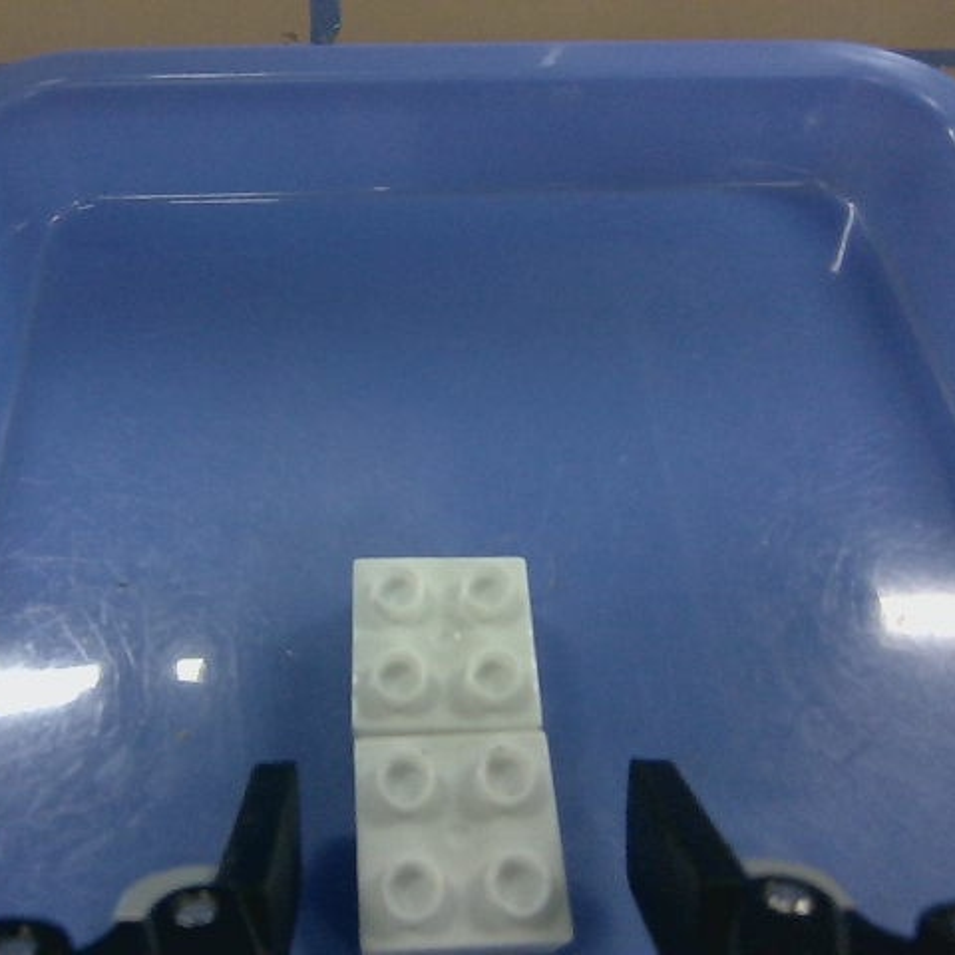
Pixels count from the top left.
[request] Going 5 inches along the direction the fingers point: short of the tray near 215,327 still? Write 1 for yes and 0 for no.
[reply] 0
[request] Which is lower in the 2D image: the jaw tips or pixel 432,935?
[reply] pixel 432,935
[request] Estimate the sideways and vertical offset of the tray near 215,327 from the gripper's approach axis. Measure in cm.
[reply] left 5.5 centimeters and up 8.6 centimeters
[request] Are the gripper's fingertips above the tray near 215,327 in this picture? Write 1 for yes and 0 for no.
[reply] 0
